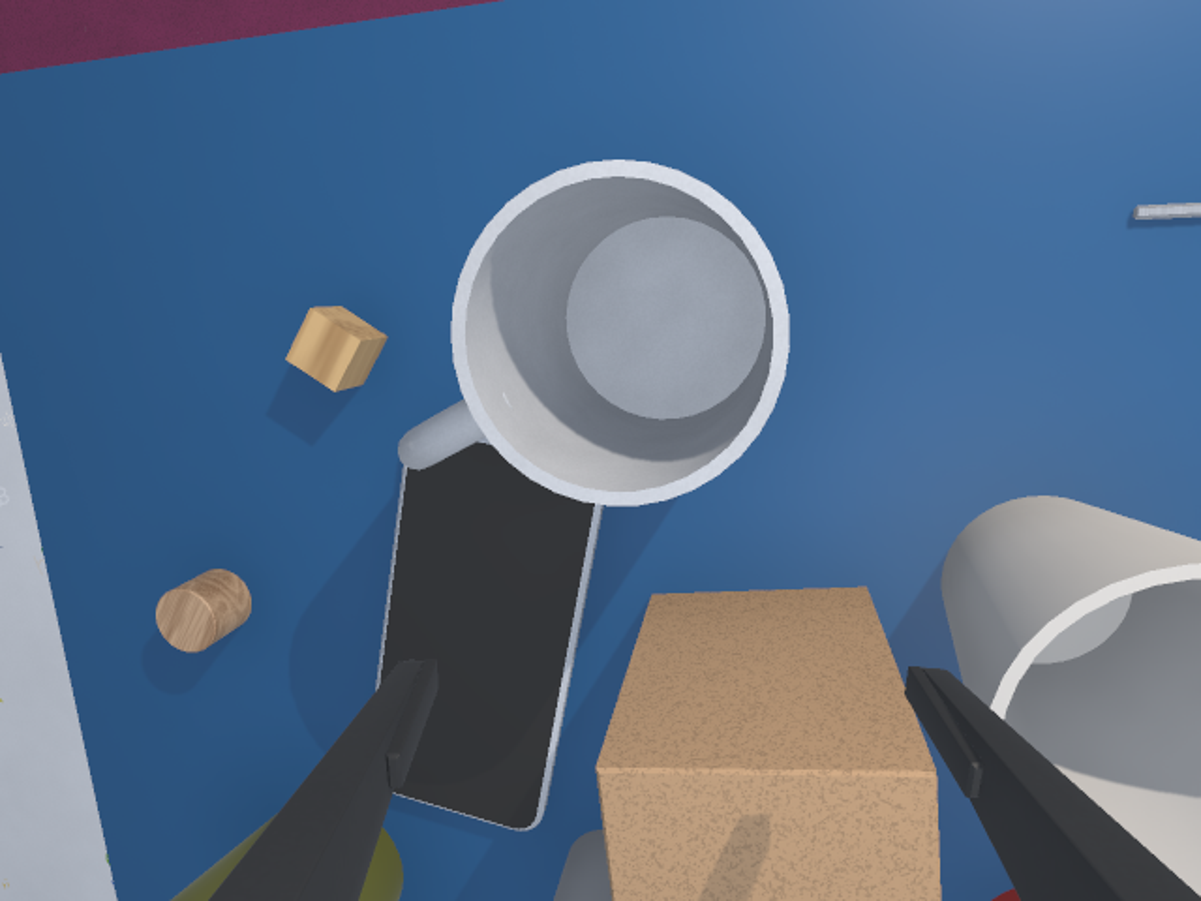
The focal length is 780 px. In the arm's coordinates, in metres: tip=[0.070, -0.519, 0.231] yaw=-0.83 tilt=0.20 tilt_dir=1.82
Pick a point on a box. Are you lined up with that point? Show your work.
Box: pixel (766, 755)
Spot straight below the gripper: (712, 477)
Error right in the image ~ 0.018 m
Error up in the image ~ -0.037 m
Image right, in the arm's axes = (cos(yaw), sin(yaw)) = (cos(-0.83), sin(-0.83)) = (0.675, -0.738)
Image up, in the arm's axes = (-sin(yaw), cos(yaw)) = (0.738, 0.675)
Move = error right * image right + error up * image up = 0.018 * (0.675, -0.738) + (-0.037) * (0.738, 0.675) = (-0.015, -0.038) m
Goal = tip + move = (0.070, -0.519) + (-0.015, -0.038) = (0.055, -0.557) m
Distance to move = sqrt((-0.015)**2 + (-0.038)**2) = 0.041 m
Lined up (within 0.02 m)? 0.041 >= 0.02, so no
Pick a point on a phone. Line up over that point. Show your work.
Phone: pixel (486, 627)
Spot straight below the gripper: (712, 477)
Error right in the image ~ -0.074 m
Error up in the image ~ -0.056 m
Image right, in the arm's axes = (cos(yaw), sin(yaw)) = (cos(-0.83), sin(-0.83)) = (0.675, -0.738)
Image up, in the arm's axes = (-sin(yaw), cos(yaw)) = (0.738, 0.675)
Move = error right * image right + error up * image up = -0.074 * (0.675, -0.738) + (-0.056) * (0.738, 0.675) = (-0.091, 0.017) m
Goal = tip + move = (0.070, -0.519) + (-0.091, 0.017) = (-0.021, -0.502) m
Distance to move = sqrt((-0.091)**2 + 0.017**2) = 0.093 m
Lined up already (within 0.02 m)? 0.093 >= 0.02, so no
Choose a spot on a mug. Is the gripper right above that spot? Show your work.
Mug: pixel (614, 336)
Spot straight below the gripper: (712, 477)
Error right in the image ~ -0.032 m
Error up in the image ~ 0.044 m
Image right, in the arm's axes = (cos(yaw), sin(yaw)) = (cos(-0.83), sin(-0.83)) = (0.675, -0.738)
Image up, in the arm's axes = (-sin(yaw), cos(yaw)) = (0.738, 0.675)
Move = error right * image right + error up * image up = -0.032 * (0.675, -0.738) + 0.044 * (0.738, 0.675) = (0.011, 0.053) m
Goal = tip + move = (0.070, -0.519) + (0.011, 0.053) = (0.081, -0.466) m
Distance to move = sqrt(0.011**2 + 0.053**2) = 0.054 m
Lined up (within 0.02 m)? 0.054 >= 0.02, so no
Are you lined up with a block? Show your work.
Block: pixel (336, 348)
Spot straight below the gripper: (712, 477)
Error right in the image ~ -0.117 m
Error up in the image ~ 0.039 m
Image right, in the arm's axes = (cos(yaw), sin(yaw)) = (cos(-0.83), sin(-0.83)) = (0.675, -0.738)
Image up, in the arm's axes = (-sin(yaw), cos(yaw)) = (0.738, 0.675)
Move = error right * image right + error up * image up = -0.117 * (0.675, -0.738) + 0.039 * (0.738, 0.675) = (-0.050, 0.113) m
Goal = tip + move = (0.070, -0.519) + (-0.050, 0.113) = (0.020, -0.406) m
Distance to move = sqrt((-0.050)**2 + 0.113**2) = 0.124 m
Lined up (within 0.02 m)? 0.124 >= 0.02, so no
